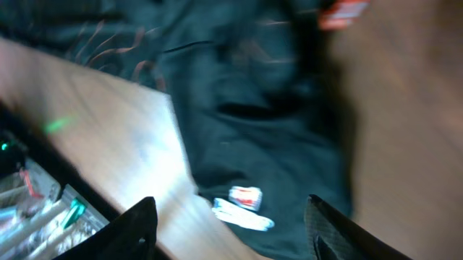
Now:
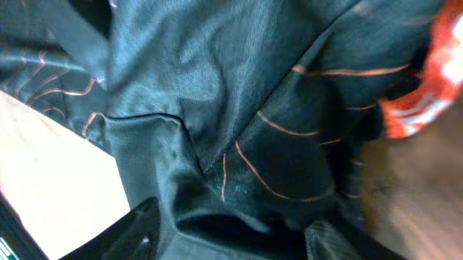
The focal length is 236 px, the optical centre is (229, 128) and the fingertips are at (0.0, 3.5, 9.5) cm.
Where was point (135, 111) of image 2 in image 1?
[183, 44]
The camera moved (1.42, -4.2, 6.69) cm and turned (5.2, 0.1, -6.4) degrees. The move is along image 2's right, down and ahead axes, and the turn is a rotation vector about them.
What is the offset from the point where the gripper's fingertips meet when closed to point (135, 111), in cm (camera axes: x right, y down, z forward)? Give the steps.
In image 1: (183, 44)
Lens distortion: small
With the camera's turn undone = (183, 44) rotated by (-5.2, -0.1, 6.4) degrees = (192, 63)
Disparity in x = 192 − 135 = 57 px
Pixels from centre = 192 − 229 = -37 px
Depth = (focal length × move right − pixels from centre × move ahead) / disparity = (236 × 1.42 − (-37) × 6.69) / 57 = (335.12 − (-247.53)) / 57 = 582.65 / 57 = 10.2 cm
Right of the camera = (x − centre x) × depth / focal length = (135 − 229) × 10.2 / 236 = -4.1 cm
Down from the camera = (y − centre y) × depth / focal length = (111 − 128) × 10.2 / 236 = -0.7 cm
Offset = (right, down, depth) − fingertips = (-4.1, -0.7, 10.2) − (0.0, 3.5, 9.5) = (-4.1, -4.2, 0.7) cm
Between the fingers? no
